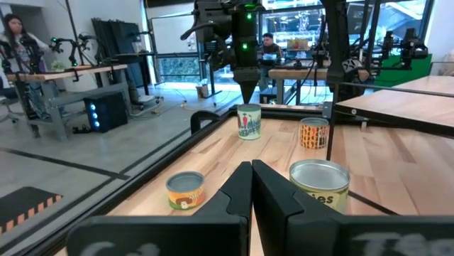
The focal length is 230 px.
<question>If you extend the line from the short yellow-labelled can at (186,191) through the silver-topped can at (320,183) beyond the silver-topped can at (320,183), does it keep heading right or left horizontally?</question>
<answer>right</answer>
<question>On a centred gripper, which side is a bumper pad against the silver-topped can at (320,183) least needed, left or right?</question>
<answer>left</answer>
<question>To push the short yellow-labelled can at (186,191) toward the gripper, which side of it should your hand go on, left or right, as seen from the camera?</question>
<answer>left</answer>
